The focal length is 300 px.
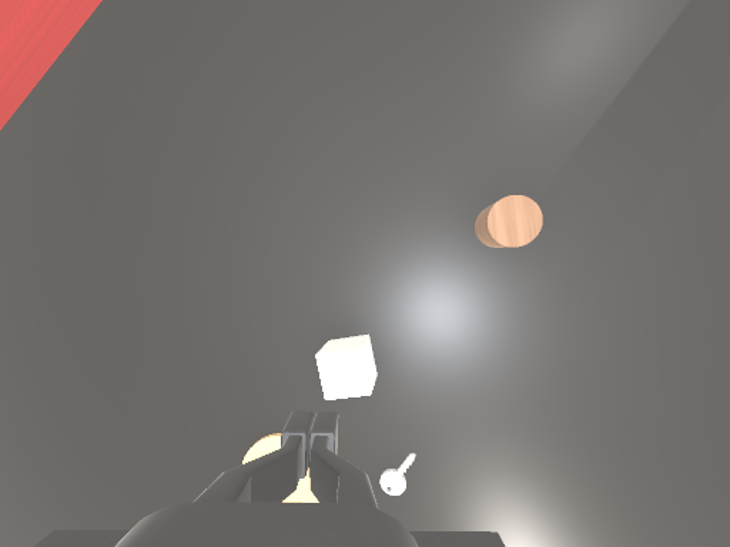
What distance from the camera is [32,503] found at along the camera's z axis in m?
0.346

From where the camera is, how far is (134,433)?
0.312 metres

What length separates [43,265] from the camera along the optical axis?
31.5cm

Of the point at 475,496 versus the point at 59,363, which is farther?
the point at 59,363

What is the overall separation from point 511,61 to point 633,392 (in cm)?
26.8

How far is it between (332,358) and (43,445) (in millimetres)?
378

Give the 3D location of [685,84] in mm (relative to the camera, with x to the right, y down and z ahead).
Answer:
(222, -131, 206)

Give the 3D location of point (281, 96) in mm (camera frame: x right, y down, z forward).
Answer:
(-72, -153, 256)

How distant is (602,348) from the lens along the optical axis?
0.228 meters

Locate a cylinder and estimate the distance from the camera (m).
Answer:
[509, 222], 0.193 m

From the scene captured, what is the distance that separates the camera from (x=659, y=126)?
21.1 cm

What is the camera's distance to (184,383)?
29.6 cm

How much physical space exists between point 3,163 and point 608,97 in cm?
56.7

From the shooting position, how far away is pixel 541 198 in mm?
227

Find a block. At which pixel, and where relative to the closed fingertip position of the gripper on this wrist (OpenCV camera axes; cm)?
[347, 368], offset (1.0, -0.1, 8.9)

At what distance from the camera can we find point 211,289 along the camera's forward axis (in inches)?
11.13

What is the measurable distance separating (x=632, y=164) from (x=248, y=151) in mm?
304

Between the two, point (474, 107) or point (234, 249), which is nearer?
point (474, 107)

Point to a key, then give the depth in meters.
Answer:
(397,477), 0.262 meters

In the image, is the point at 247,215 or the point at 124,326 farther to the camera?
the point at 124,326
